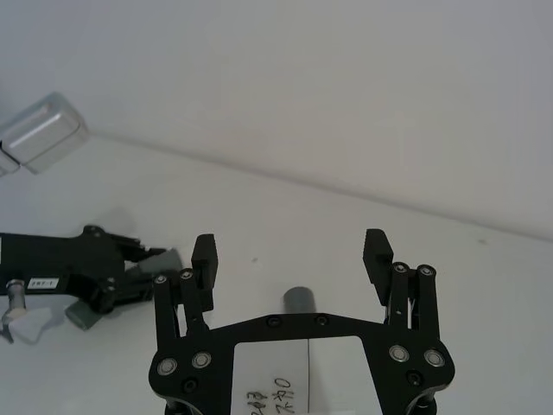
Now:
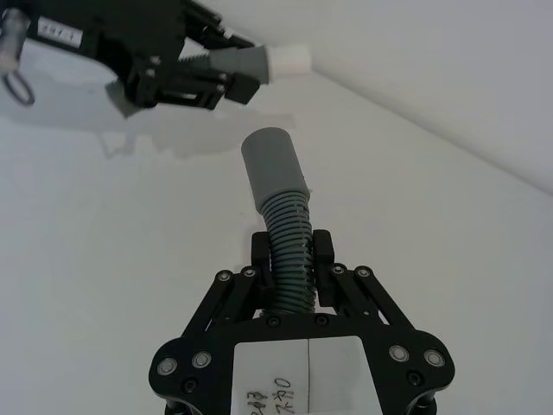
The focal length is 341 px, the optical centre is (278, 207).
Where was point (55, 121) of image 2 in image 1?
hidden
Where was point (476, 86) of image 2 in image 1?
[343, 176]
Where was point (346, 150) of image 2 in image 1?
[270, 235]
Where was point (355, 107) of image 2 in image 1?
[267, 204]
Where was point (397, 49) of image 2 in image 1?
[287, 160]
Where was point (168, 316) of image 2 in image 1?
hidden
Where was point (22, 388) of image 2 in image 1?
out of view
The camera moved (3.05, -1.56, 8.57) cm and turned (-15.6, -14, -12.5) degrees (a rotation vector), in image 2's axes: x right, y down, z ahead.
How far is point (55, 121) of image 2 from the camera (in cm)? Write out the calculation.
Match in image 1: hidden, so can't triangulate
Estimated depth ~ 29.0 cm
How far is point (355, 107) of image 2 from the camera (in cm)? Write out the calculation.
Match in image 1: (267, 204)
Lens distortion: small
Without the rotation = (267, 204) rotated by (15.6, 14, 12.5) degrees = (364, 115)
Parallax in x = 364 - 355 = 9 px, too small to triangulate
Estimated depth ~ 31.5 cm
